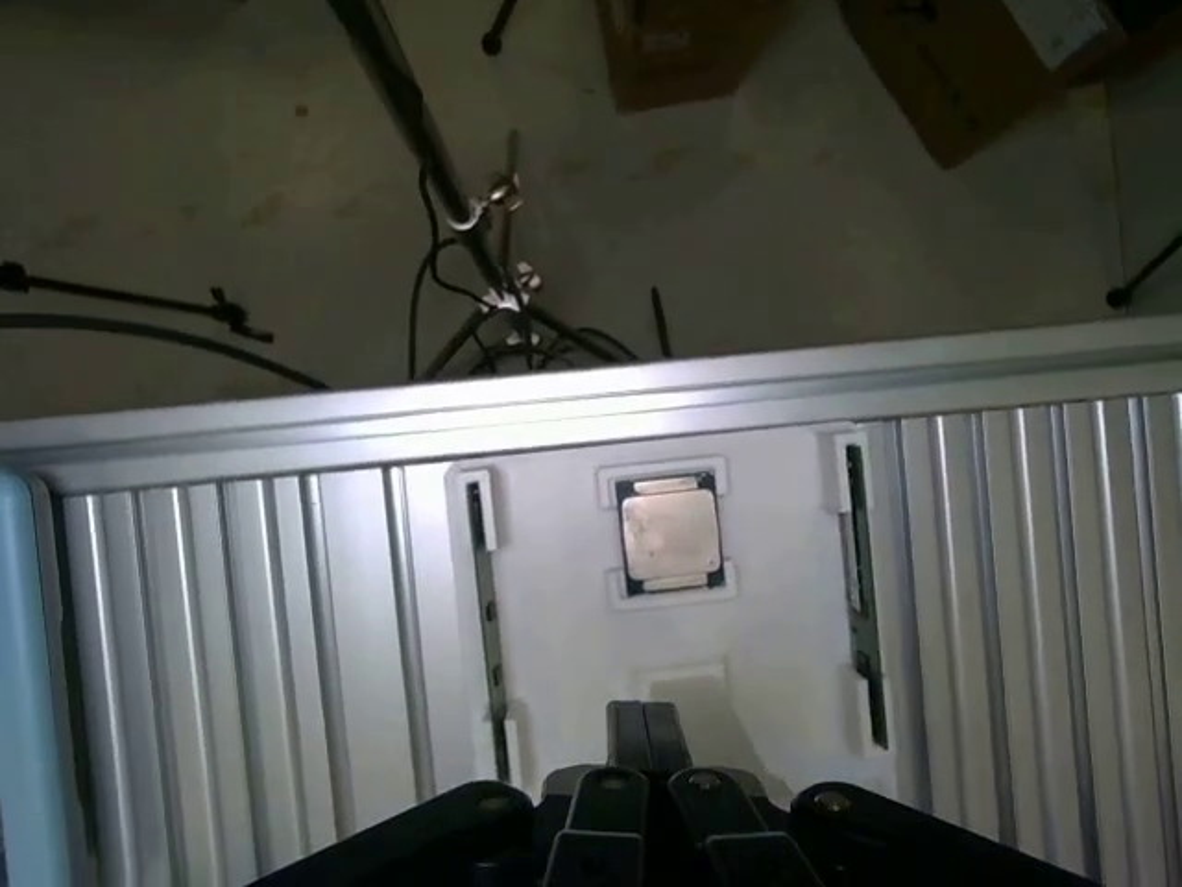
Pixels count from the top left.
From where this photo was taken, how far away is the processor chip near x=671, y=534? 31.7 centimeters
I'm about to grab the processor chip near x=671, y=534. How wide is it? 4.2 centimeters
